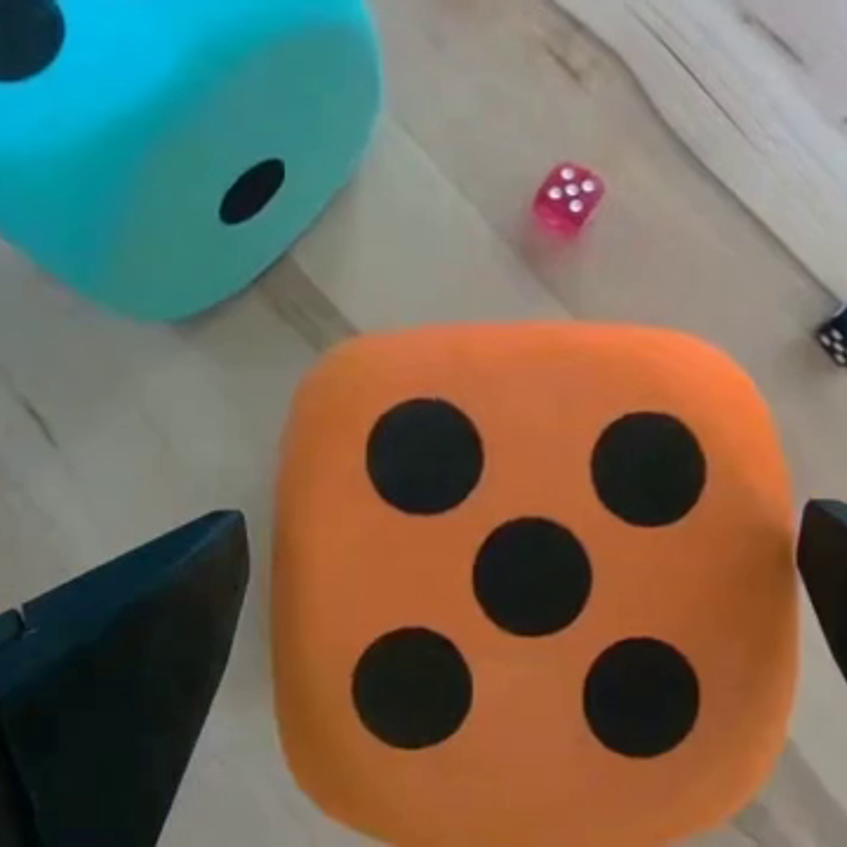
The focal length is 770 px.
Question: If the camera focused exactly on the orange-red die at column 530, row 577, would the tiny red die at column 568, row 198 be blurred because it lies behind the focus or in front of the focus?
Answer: Behind the focus

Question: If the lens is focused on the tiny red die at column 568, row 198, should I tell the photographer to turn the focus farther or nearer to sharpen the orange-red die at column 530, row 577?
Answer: Nearer

